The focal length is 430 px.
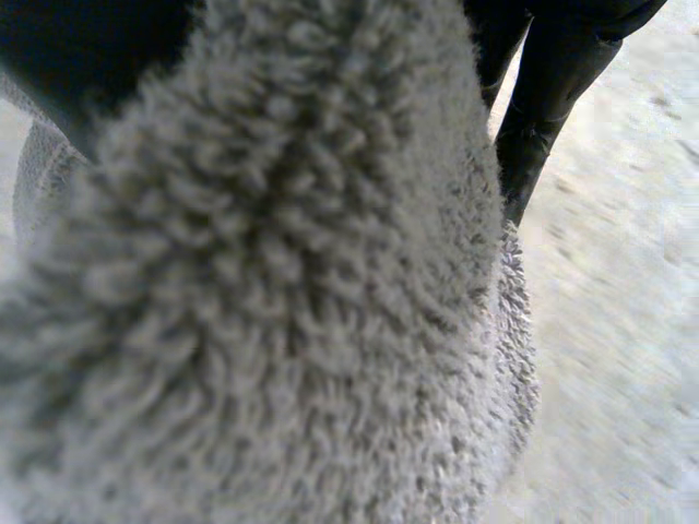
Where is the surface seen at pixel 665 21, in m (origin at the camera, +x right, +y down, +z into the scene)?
(0.428, -0.317, 0.571)

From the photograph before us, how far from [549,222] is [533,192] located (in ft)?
0.13

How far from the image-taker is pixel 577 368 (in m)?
0.43

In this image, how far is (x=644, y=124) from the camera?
1.718 feet

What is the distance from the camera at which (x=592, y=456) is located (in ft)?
1.35

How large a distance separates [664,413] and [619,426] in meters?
0.05

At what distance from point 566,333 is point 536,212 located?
0.445 ft

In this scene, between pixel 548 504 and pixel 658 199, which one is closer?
pixel 548 504

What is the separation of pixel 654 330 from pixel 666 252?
9.2cm

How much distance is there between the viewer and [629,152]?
1.675 ft

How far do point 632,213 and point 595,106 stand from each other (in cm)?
14.3

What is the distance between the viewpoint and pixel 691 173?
50.6 centimetres

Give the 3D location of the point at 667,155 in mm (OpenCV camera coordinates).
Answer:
(387, -124, 512)

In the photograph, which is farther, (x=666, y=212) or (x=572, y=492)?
(x=666, y=212)

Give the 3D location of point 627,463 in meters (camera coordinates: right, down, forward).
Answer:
(0.271, 0.198, 0.410)

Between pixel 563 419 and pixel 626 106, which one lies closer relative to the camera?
pixel 563 419

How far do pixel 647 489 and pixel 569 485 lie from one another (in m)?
0.07

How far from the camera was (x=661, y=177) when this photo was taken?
0.50m

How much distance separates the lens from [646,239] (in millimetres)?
478

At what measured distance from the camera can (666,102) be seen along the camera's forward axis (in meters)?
0.54

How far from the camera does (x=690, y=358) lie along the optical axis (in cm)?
44.1
